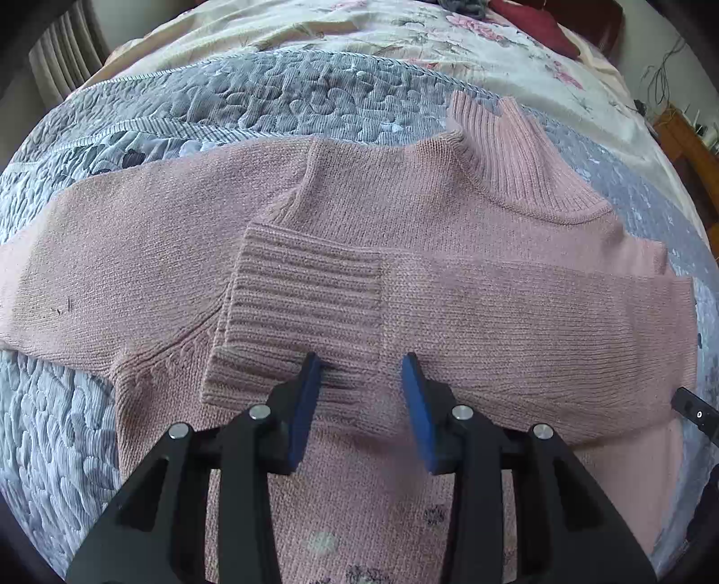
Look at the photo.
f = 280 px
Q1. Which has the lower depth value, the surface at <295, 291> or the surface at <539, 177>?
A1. surface at <295, 291>

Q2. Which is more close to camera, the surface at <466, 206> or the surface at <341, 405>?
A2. surface at <341, 405>

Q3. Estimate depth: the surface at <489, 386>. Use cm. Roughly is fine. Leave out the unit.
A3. 12

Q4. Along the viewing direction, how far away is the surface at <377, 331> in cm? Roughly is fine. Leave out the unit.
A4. 13

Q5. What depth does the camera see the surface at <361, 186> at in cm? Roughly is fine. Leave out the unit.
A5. 16

